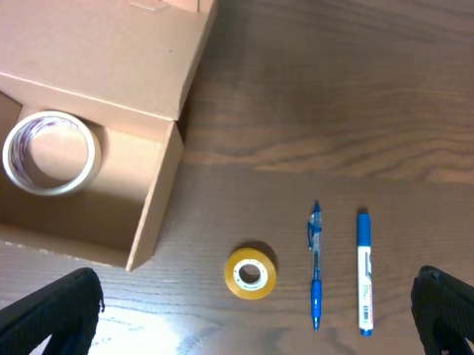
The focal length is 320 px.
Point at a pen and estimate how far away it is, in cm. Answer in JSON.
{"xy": [365, 284], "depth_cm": 36.9}
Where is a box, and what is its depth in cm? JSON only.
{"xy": [93, 59], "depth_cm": 28.7}
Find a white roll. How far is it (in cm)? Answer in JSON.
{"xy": [46, 118], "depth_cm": 34.0}
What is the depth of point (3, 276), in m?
0.336
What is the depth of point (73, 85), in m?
0.275
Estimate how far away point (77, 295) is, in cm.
8.4
